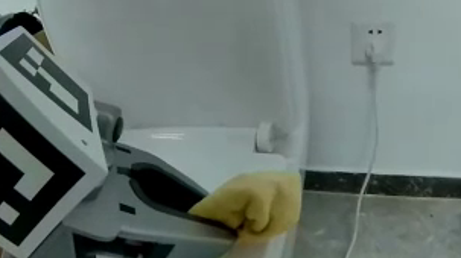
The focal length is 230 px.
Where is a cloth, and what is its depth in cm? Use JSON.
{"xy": [259, 205], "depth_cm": 15.3}
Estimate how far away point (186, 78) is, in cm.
26.4
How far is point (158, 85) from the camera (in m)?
0.29
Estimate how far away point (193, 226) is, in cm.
14.5
